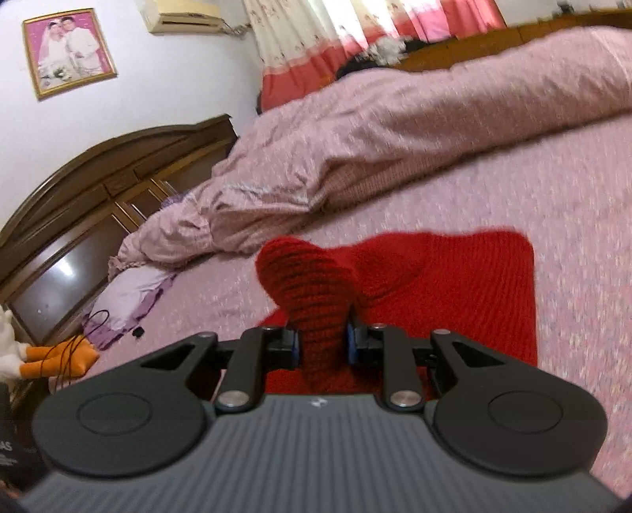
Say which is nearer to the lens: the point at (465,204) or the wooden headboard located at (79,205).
point at (465,204)
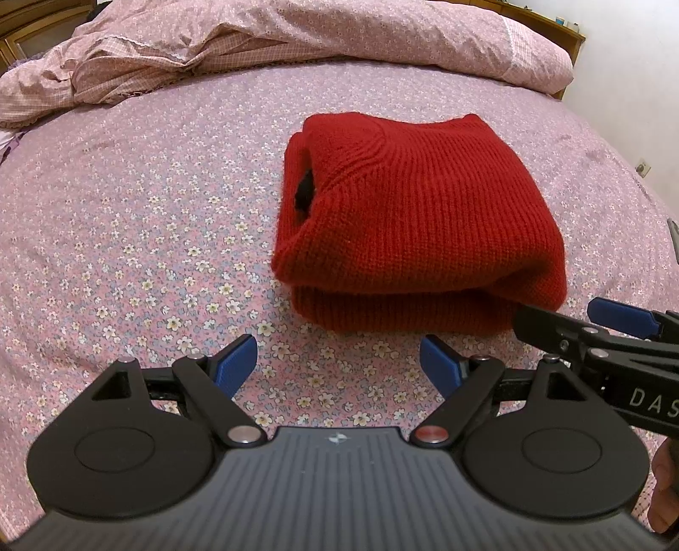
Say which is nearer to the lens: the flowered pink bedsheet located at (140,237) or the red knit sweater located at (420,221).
red knit sweater
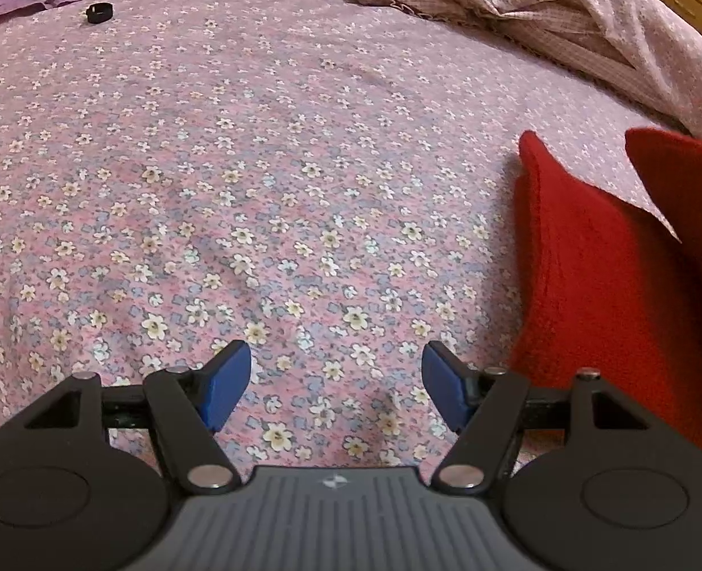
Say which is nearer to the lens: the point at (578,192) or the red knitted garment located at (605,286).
red knitted garment located at (605,286)
